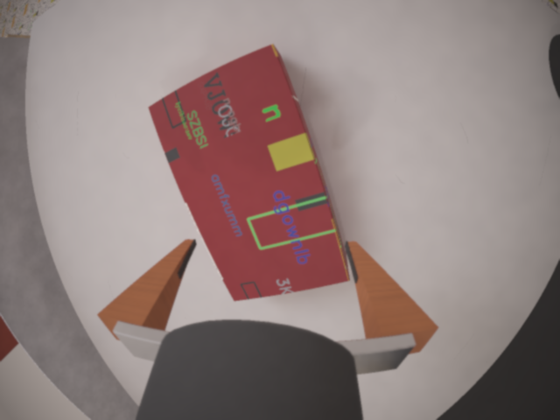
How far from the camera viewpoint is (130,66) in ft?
0.59

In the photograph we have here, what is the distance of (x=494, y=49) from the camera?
0.12m

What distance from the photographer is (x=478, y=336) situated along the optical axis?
0.746ft

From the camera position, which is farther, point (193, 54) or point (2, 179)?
point (2, 179)

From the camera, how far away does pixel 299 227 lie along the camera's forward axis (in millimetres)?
175

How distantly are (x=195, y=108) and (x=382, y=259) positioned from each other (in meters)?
0.20

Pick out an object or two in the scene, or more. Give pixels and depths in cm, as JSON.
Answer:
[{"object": "box", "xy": [252, 178], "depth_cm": 16.7}]

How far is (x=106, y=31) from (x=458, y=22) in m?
0.34

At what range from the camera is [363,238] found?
205mm

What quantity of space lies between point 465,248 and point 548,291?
32.6 centimetres

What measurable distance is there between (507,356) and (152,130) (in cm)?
70.5

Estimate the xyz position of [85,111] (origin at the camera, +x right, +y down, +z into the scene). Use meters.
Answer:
(-0.220, -0.111, 0.204)

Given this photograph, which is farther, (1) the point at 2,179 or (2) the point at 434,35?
(1) the point at 2,179

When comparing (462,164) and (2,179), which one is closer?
(462,164)

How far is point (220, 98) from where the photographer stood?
15.1 cm

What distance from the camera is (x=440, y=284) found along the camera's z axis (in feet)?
0.69

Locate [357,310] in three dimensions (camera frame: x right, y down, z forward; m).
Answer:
(0.080, 0.104, 0.234)

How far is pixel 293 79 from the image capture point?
6.65 inches
